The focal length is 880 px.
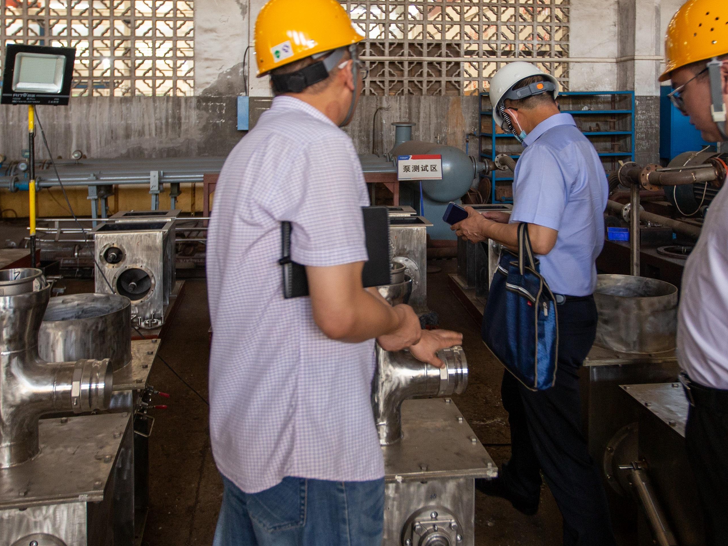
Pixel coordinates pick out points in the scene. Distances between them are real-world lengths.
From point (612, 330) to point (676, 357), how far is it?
0.47 meters

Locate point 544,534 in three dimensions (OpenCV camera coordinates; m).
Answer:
(0.63, 0.92, 3.01)

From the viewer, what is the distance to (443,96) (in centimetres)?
1097

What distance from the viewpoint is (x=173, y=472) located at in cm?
371

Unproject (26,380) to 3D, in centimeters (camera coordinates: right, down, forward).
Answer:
(-73, 24, 198)

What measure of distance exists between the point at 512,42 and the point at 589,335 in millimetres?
9037

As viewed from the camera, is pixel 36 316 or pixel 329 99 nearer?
pixel 329 99

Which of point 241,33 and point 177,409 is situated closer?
point 177,409

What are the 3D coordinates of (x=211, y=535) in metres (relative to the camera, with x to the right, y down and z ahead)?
(-0.53, 0.93, 3.12)

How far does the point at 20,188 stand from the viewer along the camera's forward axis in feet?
31.6

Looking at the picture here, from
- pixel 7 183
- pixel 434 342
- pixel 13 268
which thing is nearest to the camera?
pixel 434 342

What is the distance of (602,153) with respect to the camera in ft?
36.1

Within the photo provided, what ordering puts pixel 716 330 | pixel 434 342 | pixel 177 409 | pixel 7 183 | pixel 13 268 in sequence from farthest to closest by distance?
pixel 7 183 > pixel 177 409 > pixel 13 268 > pixel 434 342 > pixel 716 330

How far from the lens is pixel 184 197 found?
36.9ft

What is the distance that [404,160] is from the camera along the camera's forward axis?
735 centimetres

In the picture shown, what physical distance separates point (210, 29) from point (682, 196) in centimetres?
732

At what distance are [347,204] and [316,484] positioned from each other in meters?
0.49

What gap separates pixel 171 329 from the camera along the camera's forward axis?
623 cm

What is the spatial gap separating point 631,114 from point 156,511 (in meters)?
8.95

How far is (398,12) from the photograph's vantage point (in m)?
11.0

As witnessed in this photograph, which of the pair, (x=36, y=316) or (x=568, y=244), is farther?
(x=568, y=244)

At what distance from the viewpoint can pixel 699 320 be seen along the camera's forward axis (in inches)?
59.9

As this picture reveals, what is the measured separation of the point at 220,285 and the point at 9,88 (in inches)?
155
